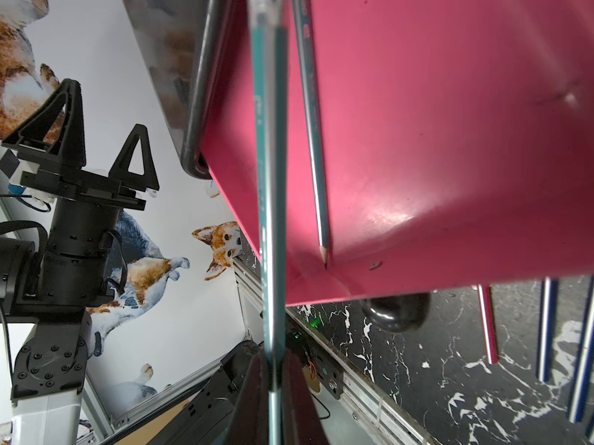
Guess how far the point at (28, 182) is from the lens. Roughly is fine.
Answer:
around 21 cm
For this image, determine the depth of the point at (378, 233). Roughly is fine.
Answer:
around 13 cm
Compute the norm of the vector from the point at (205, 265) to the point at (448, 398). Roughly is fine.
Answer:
around 57 cm
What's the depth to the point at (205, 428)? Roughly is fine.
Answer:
around 34 cm
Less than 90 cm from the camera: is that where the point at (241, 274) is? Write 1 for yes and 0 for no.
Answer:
1
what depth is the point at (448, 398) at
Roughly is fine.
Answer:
around 27 cm
